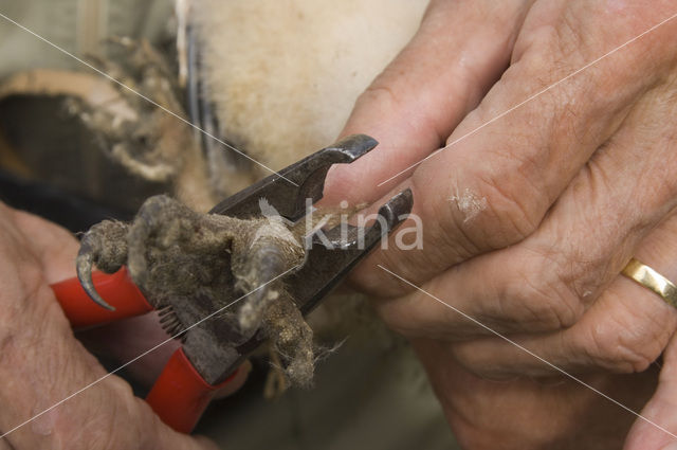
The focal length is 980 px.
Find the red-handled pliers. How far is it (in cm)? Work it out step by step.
Pixel: (211, 335)
Edges: (147, 398), (376, 144)
Size in pixels = sqrt((376 - 147)^2 + (398 - 144)^2) = 342 px
Real size ≈ 8.3 cm
Distance from the camera = focal length * real size / size in pixels = 980 * 8.3 / 342 = 23.8 cm
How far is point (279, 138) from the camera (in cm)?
30.7
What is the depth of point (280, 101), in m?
0.307
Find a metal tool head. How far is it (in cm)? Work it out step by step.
Pixel: (317, 246)
Edges: (205, 379), (374, 142)
Size in pixels = sqrt((374 - 205)^2 + (379 - 142)^2) = 291 px
Real size ≈ 6.9 cm
Distance from the camera = focal length * real size / size in pixels = 980 * 6.9 / 291 = 23.2 cm
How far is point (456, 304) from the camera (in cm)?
25.5
